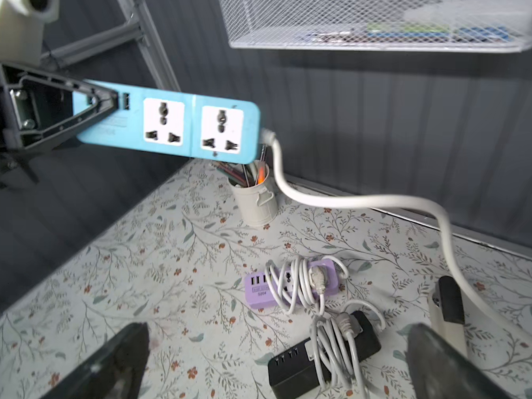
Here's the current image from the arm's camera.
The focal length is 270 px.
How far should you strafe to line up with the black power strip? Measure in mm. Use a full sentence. The sideways correction needed to align the end effector with the black power strip is 16mm to the right.
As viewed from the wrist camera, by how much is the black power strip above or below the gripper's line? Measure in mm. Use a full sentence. Relative to where the jaws point in the wrist view, the black power strip is 279mm down.
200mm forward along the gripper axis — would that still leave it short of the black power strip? no
